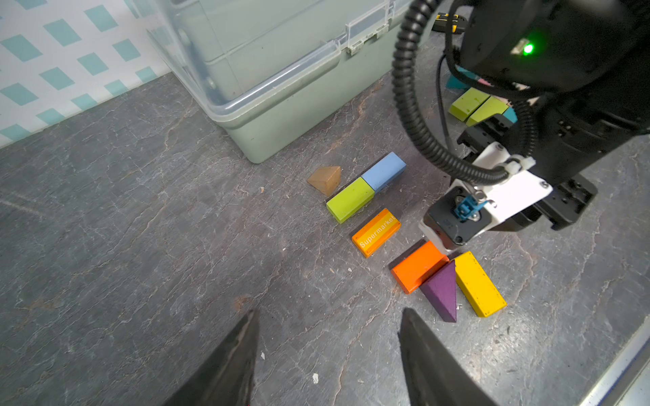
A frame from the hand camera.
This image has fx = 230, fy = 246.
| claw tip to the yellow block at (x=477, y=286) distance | 224 mm. |
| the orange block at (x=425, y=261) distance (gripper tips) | 199 mm. |
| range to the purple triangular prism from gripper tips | 184 mm. |
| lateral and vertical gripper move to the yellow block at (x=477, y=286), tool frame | 162 mm right; 104 mm down. |
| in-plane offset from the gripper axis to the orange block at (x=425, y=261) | 111 mm right; 91 mm down. |
